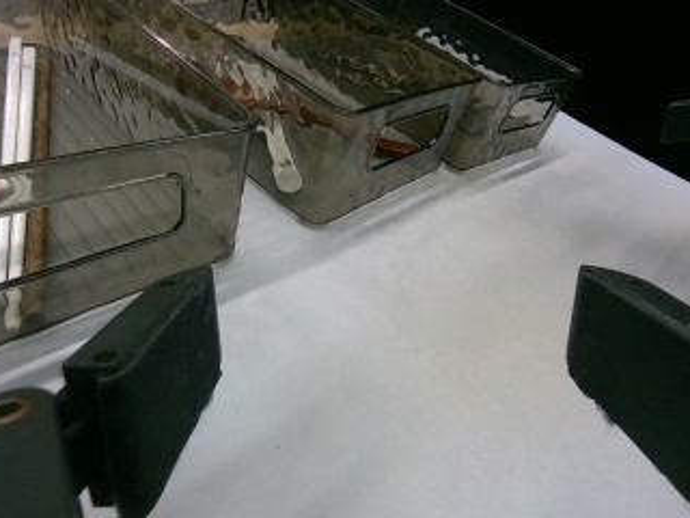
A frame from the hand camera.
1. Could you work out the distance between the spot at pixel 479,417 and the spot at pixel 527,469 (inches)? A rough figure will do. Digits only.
1
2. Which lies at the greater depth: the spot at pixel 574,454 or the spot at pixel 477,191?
spot at pixel 477,191
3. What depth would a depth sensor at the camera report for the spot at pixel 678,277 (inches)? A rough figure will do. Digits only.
14
